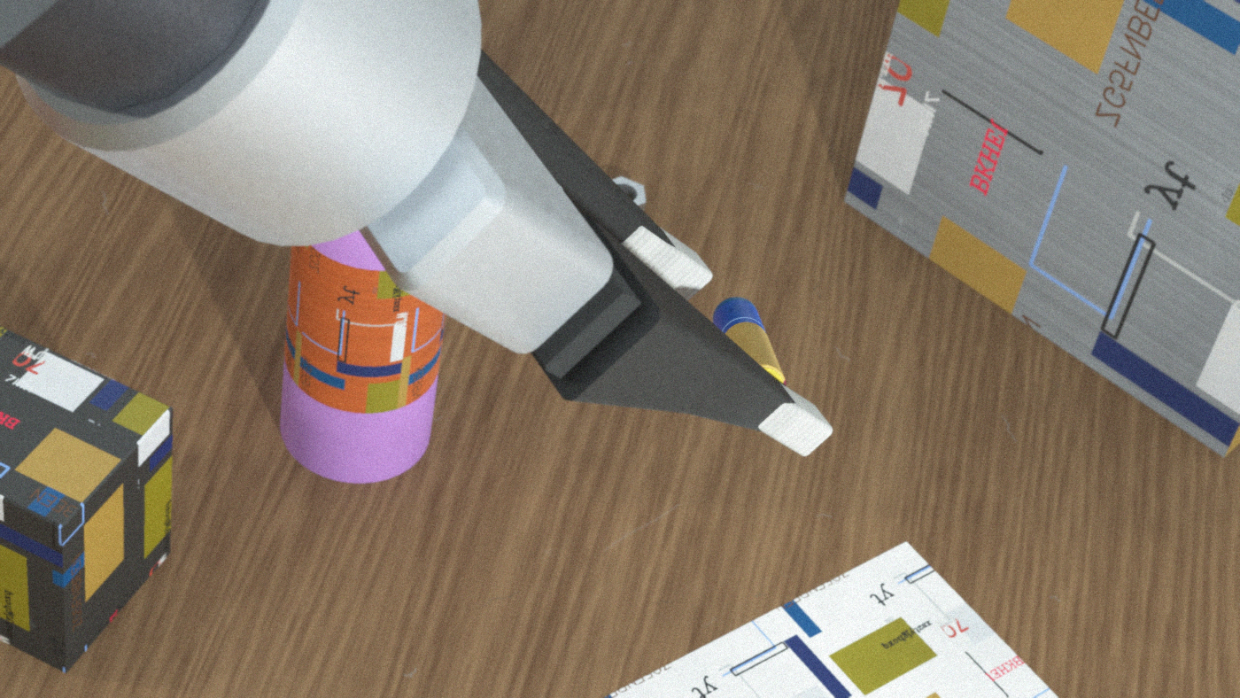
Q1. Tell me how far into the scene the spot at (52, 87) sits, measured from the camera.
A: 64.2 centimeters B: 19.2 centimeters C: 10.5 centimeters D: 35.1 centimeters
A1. D

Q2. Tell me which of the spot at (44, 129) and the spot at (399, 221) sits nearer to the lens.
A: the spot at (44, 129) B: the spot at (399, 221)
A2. B

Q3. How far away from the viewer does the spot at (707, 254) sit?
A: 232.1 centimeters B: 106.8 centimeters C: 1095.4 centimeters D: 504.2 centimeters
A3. B

